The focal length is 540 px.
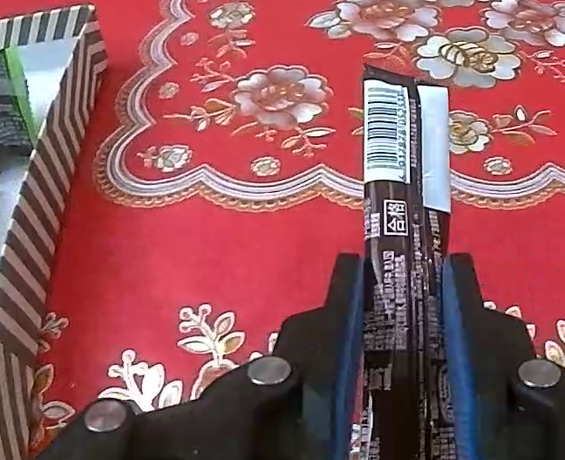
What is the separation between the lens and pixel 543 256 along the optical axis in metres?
0.19

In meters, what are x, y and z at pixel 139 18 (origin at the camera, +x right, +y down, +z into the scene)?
(-0.094, -0.125, 0.308)

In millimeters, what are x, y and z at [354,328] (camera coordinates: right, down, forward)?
(13, 18, 97)

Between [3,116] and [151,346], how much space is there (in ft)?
0.42

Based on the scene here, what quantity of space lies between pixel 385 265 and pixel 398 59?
177 millimetres

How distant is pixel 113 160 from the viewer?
240mm

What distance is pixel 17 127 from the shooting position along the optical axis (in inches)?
9.03

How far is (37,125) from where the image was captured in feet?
0.83

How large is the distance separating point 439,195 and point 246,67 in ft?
0.56

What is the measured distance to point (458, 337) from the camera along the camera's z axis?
0.304 feet

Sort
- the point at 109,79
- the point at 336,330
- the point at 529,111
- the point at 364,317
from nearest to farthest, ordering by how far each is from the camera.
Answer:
the point at 336,330 → the point at 364,317 → the point at 529,111 → the point at 109,79

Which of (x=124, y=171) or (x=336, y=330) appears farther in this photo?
(x=124, y=171)

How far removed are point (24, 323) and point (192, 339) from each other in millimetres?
63

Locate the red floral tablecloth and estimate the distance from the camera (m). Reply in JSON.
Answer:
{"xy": [249, 224], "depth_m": 0.213}

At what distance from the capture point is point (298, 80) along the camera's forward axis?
259mm

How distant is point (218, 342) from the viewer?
186 mm

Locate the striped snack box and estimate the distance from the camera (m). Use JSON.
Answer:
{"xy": [44, 163], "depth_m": 0.203}

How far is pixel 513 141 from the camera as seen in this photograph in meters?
0.22

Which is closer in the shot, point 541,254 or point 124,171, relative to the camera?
point 541,254

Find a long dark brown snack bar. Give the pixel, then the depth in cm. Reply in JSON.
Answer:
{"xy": [406, 224], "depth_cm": 12.3}
